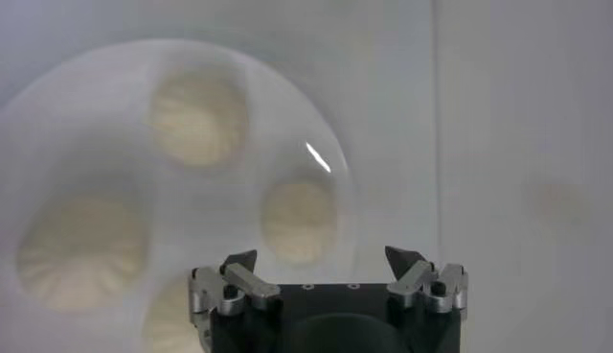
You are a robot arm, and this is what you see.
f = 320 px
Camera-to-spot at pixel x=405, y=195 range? The spot at pixel x=405, y=195 sits about 438 millimeters away.
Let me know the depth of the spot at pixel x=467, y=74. Maybe 426 millimeters.
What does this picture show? A black robotic gripper with metal-jointed fingers is above a pale surface, next to several cream-coloured buns that appear to be on or under something round and clear or whitish.
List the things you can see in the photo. Cream-coloured buns, a round, pale dish or cover, a gripper and a pale surface.
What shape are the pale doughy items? They are roughly round.
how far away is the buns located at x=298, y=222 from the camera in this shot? The buns located at x=298, y=222 sit about 348 millimeters away.
